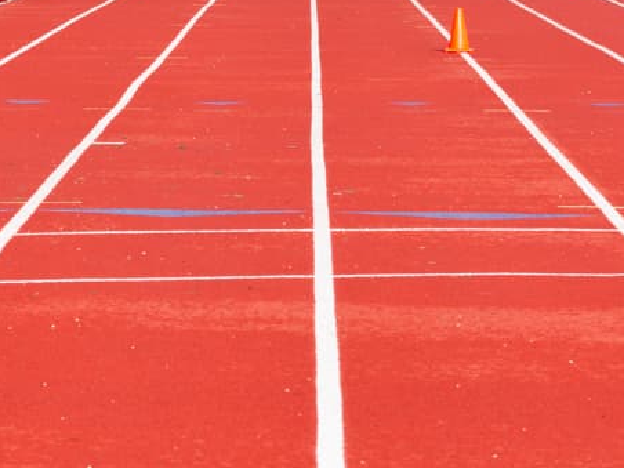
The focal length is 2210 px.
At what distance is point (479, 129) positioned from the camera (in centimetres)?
1758

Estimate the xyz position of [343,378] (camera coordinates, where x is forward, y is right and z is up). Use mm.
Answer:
(8685, 122, -570)

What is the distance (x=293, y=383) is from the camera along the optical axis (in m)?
8.60

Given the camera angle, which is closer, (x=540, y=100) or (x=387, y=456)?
(x=387, y=456)

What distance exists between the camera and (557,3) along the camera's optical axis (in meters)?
35.5

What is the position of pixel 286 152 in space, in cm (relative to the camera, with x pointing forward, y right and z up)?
(1599, -19, 59)

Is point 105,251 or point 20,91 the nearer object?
point 105,251

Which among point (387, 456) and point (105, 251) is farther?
point (105, 251)

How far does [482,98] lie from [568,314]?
10.1 meters

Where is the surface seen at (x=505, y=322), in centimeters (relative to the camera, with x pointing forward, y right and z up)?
(988, 87, -40)

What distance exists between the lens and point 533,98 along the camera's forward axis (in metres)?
20.0

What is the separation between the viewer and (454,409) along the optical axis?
26.8 feet

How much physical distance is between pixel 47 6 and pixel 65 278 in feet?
80.9

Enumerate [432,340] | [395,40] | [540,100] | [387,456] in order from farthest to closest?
[395,40] > [540,100] > [432,340] > [387,456]

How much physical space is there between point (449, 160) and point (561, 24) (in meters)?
15.1

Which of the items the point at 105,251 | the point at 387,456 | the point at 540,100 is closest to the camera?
the point at 387,456

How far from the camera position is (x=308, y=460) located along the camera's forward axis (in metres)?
7.41

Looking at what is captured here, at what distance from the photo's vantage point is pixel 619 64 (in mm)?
23620

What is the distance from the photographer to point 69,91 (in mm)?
20563

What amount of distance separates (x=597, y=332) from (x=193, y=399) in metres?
2.16

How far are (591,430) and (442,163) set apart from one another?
25.2 feet

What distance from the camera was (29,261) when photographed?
11474 mm

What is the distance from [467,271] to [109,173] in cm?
432
